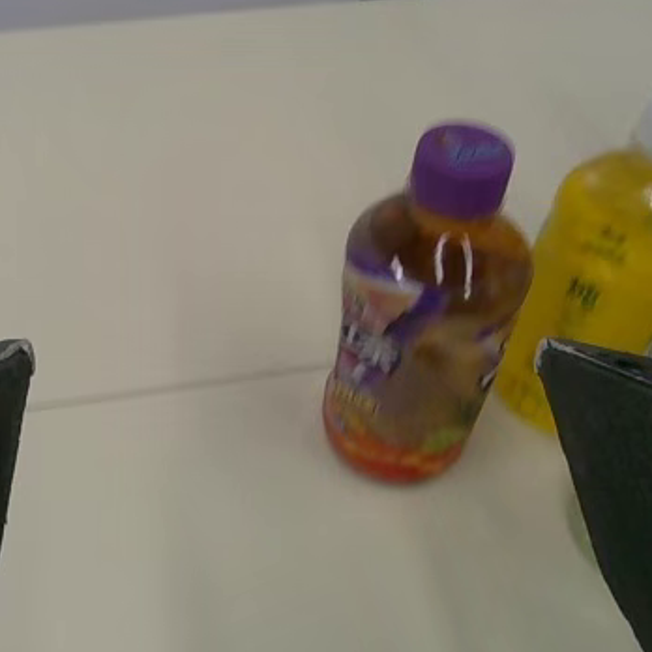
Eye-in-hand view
(1) Width of the purple plastic bottle cap please.
[A] 1.1 in
[B] 0.6 in
Solution: [A]
(2) Work out how far the purple plastic bottle cap @ (x=459, y=177) is from the yellow bottle @ (x=643, y=223).
[A] 1.6 in
[B] 3.2 in
Solution: [B]
